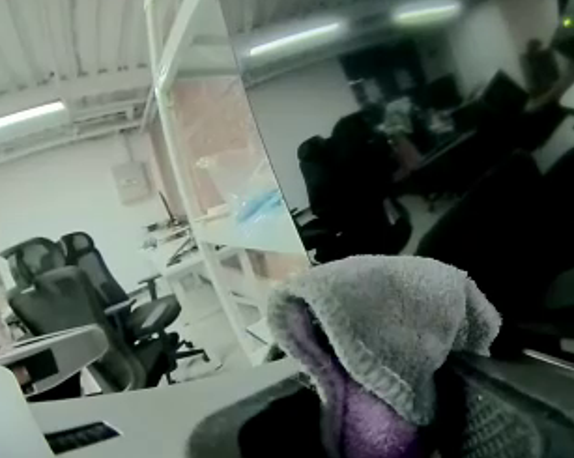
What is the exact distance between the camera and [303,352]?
0.260ft

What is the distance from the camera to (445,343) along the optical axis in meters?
0.077

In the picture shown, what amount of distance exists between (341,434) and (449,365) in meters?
0.040

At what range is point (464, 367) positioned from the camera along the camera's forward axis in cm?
7.1

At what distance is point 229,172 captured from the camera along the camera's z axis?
471mm

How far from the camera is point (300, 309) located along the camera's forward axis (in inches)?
3.18

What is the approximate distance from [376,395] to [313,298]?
0.111ft

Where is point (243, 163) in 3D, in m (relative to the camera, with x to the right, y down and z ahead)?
(-0.072, -0.104, 0.470)

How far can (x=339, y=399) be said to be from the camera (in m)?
0.075

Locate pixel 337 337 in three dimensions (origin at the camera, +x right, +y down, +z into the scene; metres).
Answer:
(0.012, 0.029, 0.074)

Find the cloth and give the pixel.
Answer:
(382, 337)

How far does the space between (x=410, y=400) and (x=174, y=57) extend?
2.527ft

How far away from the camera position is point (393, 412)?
72mm

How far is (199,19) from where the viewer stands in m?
0.491
